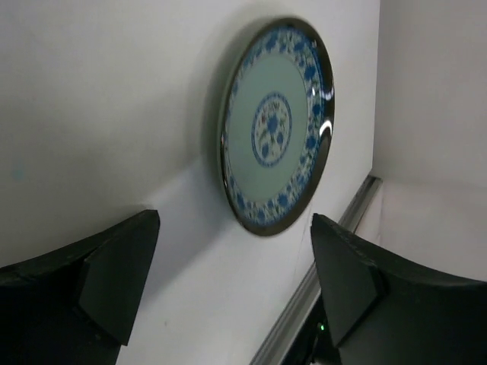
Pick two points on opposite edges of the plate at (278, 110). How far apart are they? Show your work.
Physical size ≈ 14.5 cm
Opposite edges: (262, 235), (290, 18)
Size in the image = √((290 - 262)² + (235 - 18)²) = 219 px
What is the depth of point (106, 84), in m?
0.119
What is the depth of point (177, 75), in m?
0.146
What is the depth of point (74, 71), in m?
0.109
